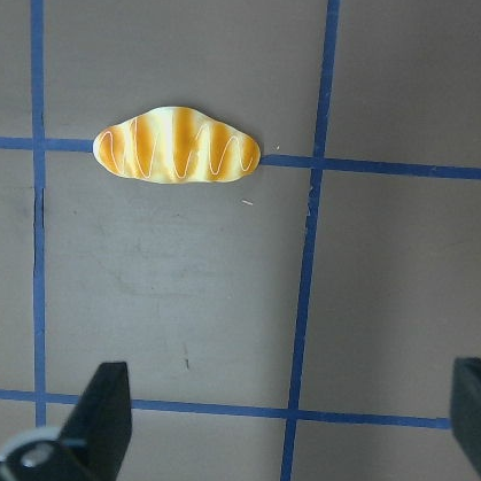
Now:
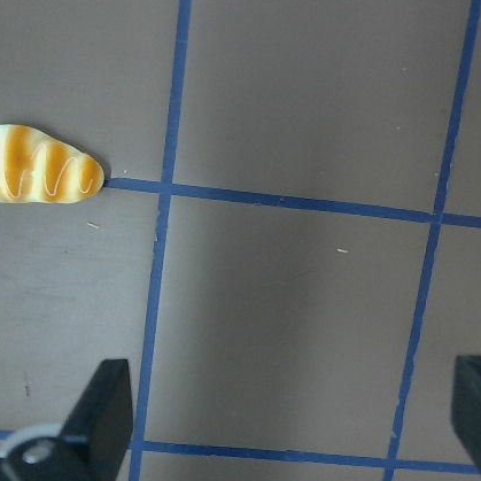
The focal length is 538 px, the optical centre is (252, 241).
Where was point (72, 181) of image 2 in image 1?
[234, 160]
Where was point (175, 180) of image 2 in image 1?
[326, 155]
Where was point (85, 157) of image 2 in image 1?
[244, 136]
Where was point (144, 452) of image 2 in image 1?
[298, 421]
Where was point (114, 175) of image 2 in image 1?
[267, 151]
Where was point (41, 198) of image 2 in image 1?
[205, 177]
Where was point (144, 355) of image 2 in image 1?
[297, 327]
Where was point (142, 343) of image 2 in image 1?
[296, 315]
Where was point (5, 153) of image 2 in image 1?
[173, 135]
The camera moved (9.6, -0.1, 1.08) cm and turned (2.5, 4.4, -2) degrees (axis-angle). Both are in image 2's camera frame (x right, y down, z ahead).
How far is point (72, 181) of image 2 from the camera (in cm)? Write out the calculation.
Match in image 1: (234, 160)
Lens distortion: small
Without the rotation = (234, 160) rotated by (-2.5, -4.4, 2) degrees = (195, 182)
Disparity in x = 195 - 72 = 123 px
Pixels from centre = 195 - 252 = -57 px
Depth = (focal length · move right - pixels from centre · move ahead) / disparity = (538 · 9.6 - (-57) · 1.08) / 123 = (5164.8 - (-61.56)) / 123 = 5226.36 / 123 = 42.5 cm
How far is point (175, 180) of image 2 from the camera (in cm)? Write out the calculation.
Match in image 1: (326, 155)
Lens distortion: small
Without the rotation = (326, 155) rotated by (-2.5, -4.4, 2) degrees = (286, 181)
Disparity in x = 286 - 175 = 111 px
Pixels from centre = 286 - 252 = 34 px
Depth = (focal length · move right - pixels from centre · move ahead) / disparity = (538 · 9.6 - 34 · 1.08) / 111 = (5164.8 - 36.72) / 111 = 5128.08 / 111 = 46.2 cm
